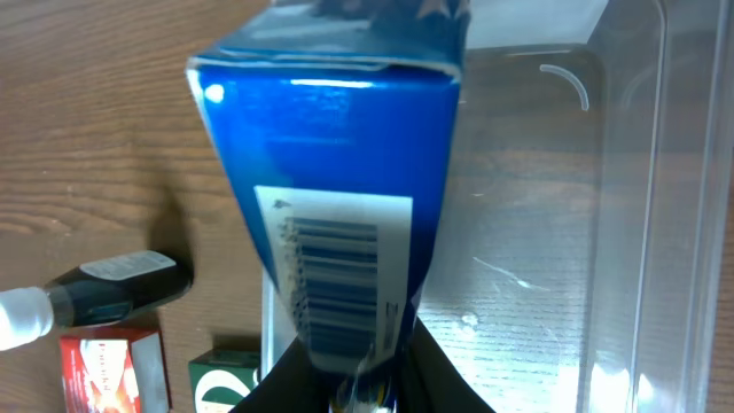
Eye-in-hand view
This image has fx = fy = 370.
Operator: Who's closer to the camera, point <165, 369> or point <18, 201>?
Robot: point <165, 369>
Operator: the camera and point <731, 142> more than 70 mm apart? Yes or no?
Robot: yes
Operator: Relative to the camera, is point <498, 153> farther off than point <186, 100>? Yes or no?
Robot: no
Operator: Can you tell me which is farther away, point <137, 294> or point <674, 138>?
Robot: point <137, 294>
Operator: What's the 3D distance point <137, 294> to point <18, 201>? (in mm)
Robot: 239 mm
